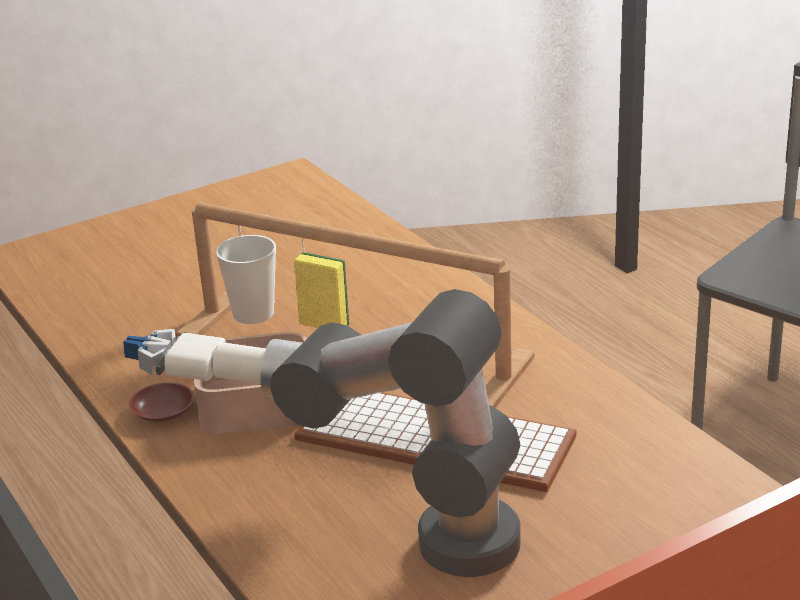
> Estimate the distance that separates the bowl at x=161, y=401 and the cup at x=249, y=276. Tell me briefly.
Around 0.7 ft, point to point.
> What's the camera depth reading for the cup at x=249, y=276? Tell me briefly.
6.8 ft, roughly.
> Report the point-to-point distance between the spot at pixel x=226, y=382 and the spot at pixel x=335, y=242. Tell me briefly.
About 0.8 ft.
> distance camera the spot at pixel x=383, y=147
Tell me briefly.
14.3 ft.
